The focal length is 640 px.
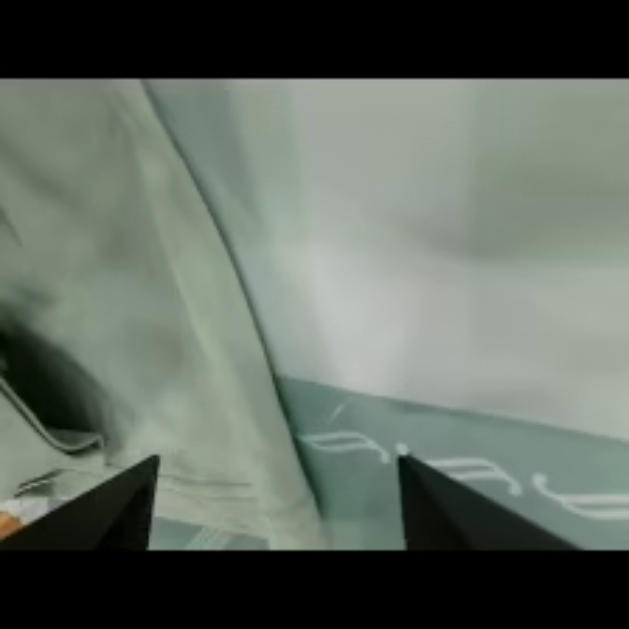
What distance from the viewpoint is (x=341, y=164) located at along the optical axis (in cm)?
15.8

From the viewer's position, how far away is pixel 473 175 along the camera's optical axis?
0.473 feet

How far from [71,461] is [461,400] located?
0.17 metres

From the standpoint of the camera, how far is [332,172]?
0.16 metres

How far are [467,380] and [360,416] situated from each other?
0.04 metres

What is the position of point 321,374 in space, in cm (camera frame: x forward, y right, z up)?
(19.4, 1.5, -0.8)

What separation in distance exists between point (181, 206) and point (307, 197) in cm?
4.1

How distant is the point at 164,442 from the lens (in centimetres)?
24.9

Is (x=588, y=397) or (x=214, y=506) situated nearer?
(x=588, y=397)

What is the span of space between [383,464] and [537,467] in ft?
0.15

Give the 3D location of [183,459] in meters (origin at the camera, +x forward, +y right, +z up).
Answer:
(0.246, -0.034, -0.042)

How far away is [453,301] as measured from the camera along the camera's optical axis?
16.1cm

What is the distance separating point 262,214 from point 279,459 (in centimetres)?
8.4

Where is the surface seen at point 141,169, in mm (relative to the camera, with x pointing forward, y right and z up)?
(188, -38, 53)

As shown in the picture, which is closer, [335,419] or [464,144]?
[464,144]

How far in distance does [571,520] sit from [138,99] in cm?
16.5

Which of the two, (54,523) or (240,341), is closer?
(54,523)

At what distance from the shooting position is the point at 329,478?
215 millimetres

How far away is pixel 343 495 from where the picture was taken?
0.709 ft

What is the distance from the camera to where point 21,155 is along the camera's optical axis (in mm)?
210

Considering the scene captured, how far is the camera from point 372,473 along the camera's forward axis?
20.5 cm
